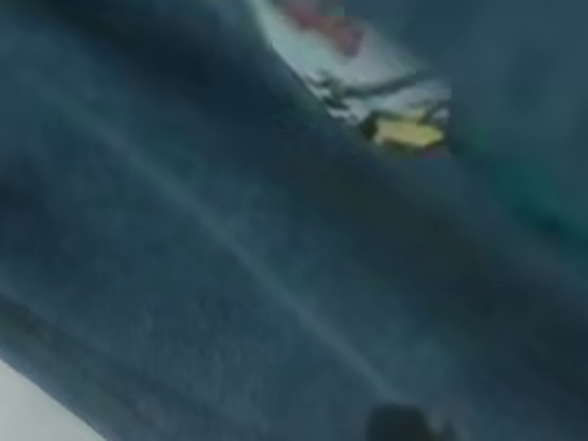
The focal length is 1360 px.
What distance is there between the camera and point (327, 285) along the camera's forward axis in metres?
0.277

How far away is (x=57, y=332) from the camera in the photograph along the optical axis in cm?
30.7

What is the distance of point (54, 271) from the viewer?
0.308 metres

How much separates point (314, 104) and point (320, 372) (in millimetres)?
56

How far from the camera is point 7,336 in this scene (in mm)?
315

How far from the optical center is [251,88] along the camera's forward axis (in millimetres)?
294

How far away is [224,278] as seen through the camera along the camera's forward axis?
0.955 feet

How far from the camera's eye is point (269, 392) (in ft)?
0.927

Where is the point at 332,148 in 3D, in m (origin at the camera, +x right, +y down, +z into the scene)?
(0.008, -0.015, 0.285)

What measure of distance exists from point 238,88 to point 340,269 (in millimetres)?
48

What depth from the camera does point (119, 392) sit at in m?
0.300

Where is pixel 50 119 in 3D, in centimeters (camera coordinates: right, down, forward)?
(-5.5, -2.3, 30.7)

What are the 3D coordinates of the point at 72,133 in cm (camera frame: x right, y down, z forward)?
(-5.0, -2.0, 30.4)

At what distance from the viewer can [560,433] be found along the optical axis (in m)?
0.254
